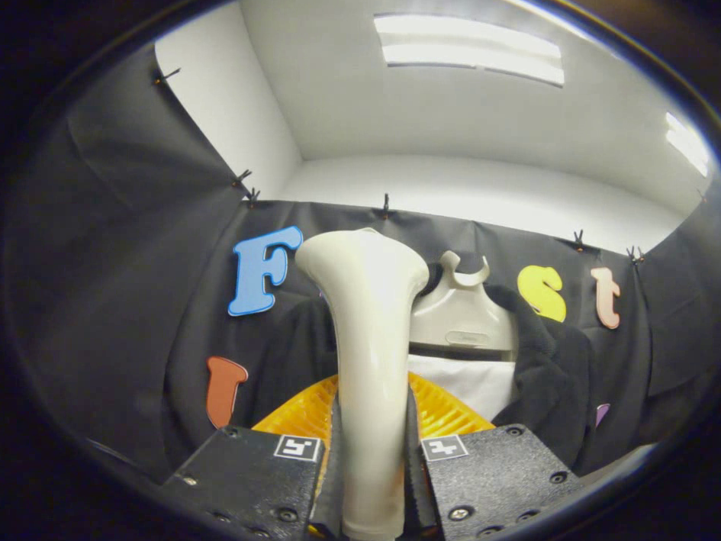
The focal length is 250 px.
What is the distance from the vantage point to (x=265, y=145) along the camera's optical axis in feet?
4.593

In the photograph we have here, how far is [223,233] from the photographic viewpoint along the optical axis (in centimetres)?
78.4

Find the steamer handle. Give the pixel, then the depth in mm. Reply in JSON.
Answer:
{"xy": [367, 355], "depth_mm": 111}

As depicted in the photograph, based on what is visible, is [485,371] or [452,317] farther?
[452,317]

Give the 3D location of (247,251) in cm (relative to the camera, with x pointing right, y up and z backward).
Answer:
(-38.0, 7.4, -76.2)

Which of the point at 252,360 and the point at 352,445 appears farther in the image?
the point at 252,360

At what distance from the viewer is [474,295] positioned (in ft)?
0.801

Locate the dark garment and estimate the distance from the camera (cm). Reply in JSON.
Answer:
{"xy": [554, 362], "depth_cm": 17.0}

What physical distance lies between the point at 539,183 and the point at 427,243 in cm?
117.7

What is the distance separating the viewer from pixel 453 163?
4.829 feet

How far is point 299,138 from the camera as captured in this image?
172.2cm

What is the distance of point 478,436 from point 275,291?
66.3 cm

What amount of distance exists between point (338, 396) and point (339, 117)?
6.325 feet

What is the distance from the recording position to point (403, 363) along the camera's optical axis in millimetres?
114

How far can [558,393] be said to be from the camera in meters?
0.143

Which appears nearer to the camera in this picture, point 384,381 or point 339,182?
point 384,381

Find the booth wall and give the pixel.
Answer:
(111,263)

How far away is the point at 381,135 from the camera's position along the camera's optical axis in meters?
1.570

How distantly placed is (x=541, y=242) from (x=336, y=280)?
90.3 cm

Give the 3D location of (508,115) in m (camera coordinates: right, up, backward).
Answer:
(0.945, 1.190, -1.064)
